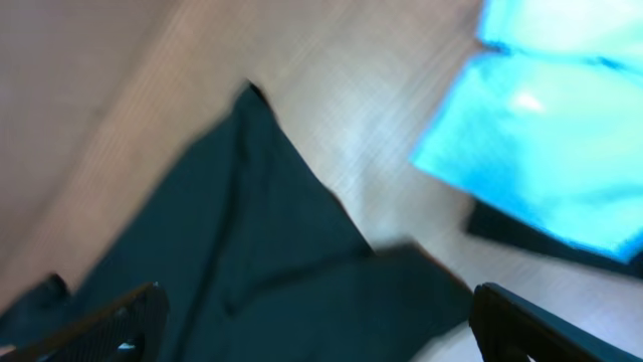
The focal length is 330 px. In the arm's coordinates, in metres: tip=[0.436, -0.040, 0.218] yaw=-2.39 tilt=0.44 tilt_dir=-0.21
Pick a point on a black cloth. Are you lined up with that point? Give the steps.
Black cloth: pixel (242, 236)
Going straight down, the gripper lands at: (380, 199)
Offset right in the image ~ -0.149 m
Offset up in the image ~ -0.048 m
Image right, in the arm's axes = (cos(yaw), sin(yaw)) = (cos(-2.39), sin(-2.39)) = (-0.731, -0.683)
Image up, in the arm's axes = (-sin(yaw), cos(yaw)) = (0.683, -0.731)
Move = offset right * image right + offset up * image up = -0.149 * (-0.731, -0.683) + (-0.048) * (0.683, -0.731) = (0.076, 0.137) m
New position = tip + move = (0.436, -0.040) + (0.076, 0.137) = (0.512, 0.097) m
Length of the move = sqrt(0.076**2 + 0.137**2) = 0.157 m
Lined up (within 0.02 m)? 0.157 >= 0.02, so no
